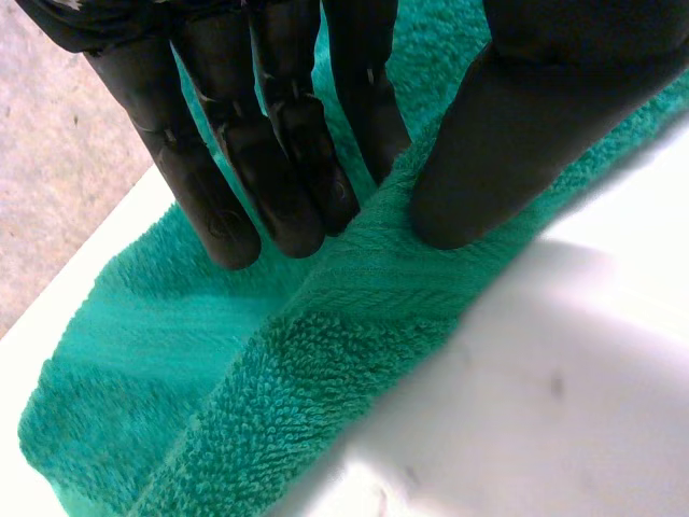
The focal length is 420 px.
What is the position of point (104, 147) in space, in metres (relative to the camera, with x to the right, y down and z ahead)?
(-0.313, -0.150, 0.546)

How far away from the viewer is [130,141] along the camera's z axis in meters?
0.563

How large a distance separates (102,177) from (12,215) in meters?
0.110

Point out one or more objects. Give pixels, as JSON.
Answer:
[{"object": "towel", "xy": [323, 355]}]

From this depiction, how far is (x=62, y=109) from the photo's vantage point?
51.3 cm

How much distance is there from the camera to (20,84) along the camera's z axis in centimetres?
48.6

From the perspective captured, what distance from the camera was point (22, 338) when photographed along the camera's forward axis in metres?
0.458

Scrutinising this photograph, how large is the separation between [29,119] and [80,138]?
0.053 metres

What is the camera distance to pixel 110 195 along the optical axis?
0.561 meters

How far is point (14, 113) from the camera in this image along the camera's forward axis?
48.8cm

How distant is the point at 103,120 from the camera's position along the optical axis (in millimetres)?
540

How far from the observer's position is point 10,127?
48.8 cm

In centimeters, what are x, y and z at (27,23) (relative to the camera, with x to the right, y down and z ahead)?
(-36.3, -27.3, 47.9)
